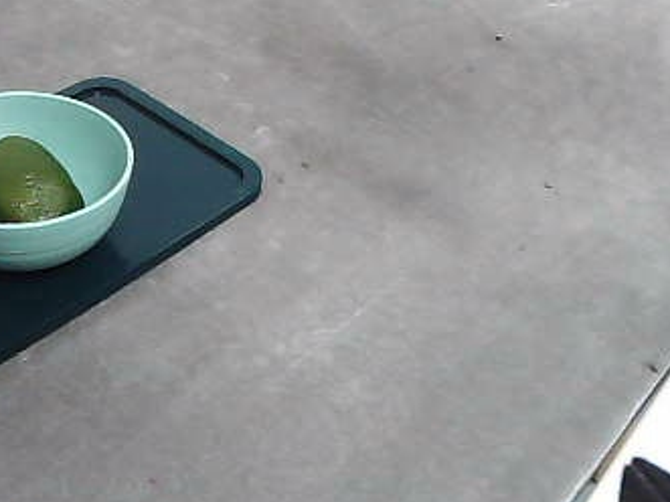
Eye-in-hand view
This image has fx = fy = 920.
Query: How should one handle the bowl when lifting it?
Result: Keep the bowl level and grip it steadily so that its contents do not roll out.
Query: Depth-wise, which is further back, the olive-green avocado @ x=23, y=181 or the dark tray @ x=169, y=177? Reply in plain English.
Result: The farther one is the dark tray.
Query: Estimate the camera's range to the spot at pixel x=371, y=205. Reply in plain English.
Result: Roughly 59.0 centimetres from the viewpoint.
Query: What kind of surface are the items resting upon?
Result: A mottled grey, concrete-like surface
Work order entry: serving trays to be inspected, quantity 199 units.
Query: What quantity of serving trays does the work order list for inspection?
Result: 199 units
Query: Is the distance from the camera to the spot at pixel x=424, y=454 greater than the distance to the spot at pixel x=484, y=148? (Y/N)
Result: N
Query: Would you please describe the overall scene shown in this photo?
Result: A mint-green bowl holding a green, avocado-like fruit rests on a dark teal tray at the left. The rest of the view is mostly a bare, mottled grey surface with a few small dark specks. A bright area and part of a dark object are visible at the lower right corner.
